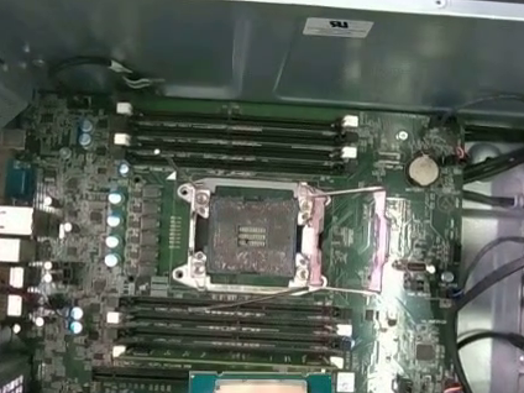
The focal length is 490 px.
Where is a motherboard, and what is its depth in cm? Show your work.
Position in the image: (220, 236)
Edge pixels: (28, 286), (448, 299)
Span in the image = √((448 - 28)² + (299 - 286)²) = 420 px
True span ≈ 28.2 cm
Distance = focal length × true span / span in the image = 490 × 28.2 / 420 = 32.9 cm
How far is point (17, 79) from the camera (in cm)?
26.5
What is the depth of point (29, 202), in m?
0.326
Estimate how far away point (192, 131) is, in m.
0.328
